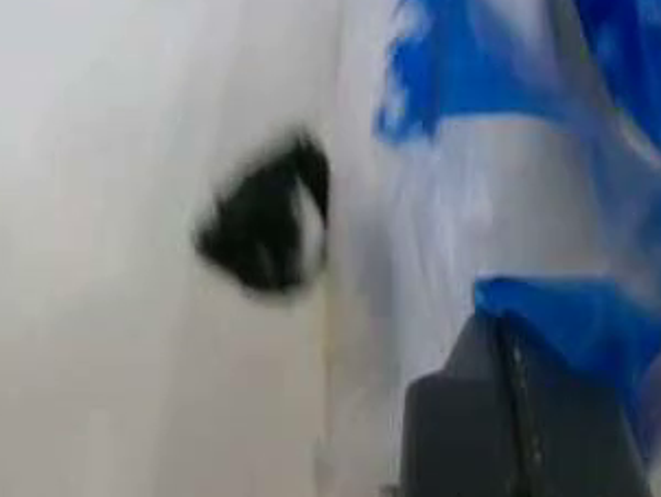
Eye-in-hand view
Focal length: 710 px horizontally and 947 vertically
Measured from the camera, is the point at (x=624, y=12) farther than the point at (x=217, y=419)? no
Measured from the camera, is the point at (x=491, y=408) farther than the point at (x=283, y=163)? no
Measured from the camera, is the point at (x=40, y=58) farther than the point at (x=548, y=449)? yes
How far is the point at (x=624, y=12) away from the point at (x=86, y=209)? I get 0.211 m.
